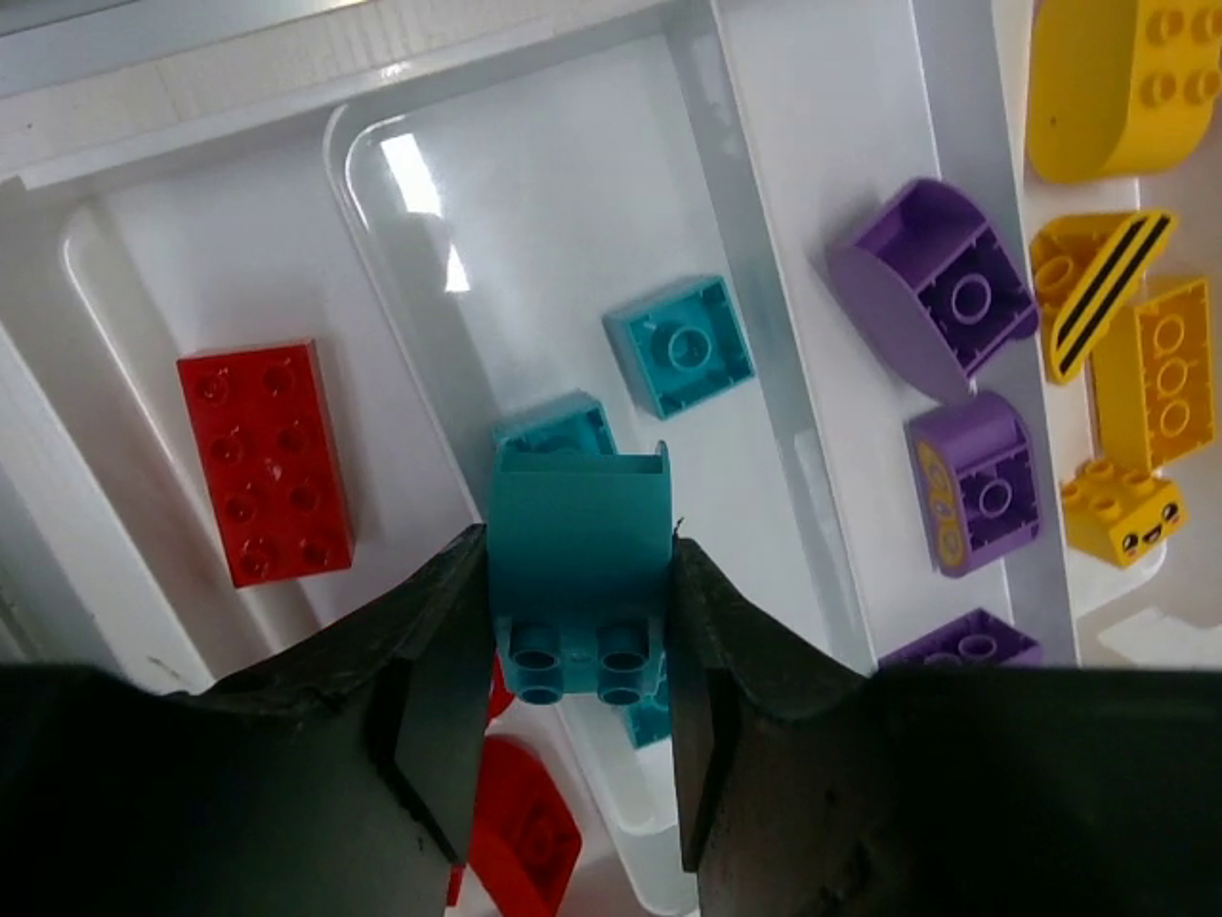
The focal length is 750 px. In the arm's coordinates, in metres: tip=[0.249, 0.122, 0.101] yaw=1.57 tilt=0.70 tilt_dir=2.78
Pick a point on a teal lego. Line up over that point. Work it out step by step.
Teal lego: pixel (579, 524)
Going straight down, the gripper lands at: (580, 549)
Error right in the picture: about -0.004 m
Error up in the picture: about 0.011 m
Picture right, in the arm's axes = (cos(yaw), sin(yaw)) = (cos(1.57), sin(1.57)) = (0.001, 1.000)
Picture up, in the arm's axes = (-sin(yaw), cos(yaw)) = (-1.000, 0.001)
Move = error right * picture right + error up * picture up = -0.004 * (0.001, 1.000) + 0.011 * (-1.000, 0.001) = (-0.011, -0.004) m
Target = tip + move = (0.249, 0.122) + (-0.011, -0.004) = (0.238, 0.118) m
Distance to move = sqrt((-0.011)^2 + (-0.004)^2) = 0.012 m
Already lined up (within 0.02 m)? 0.012 < 0.02, so yes
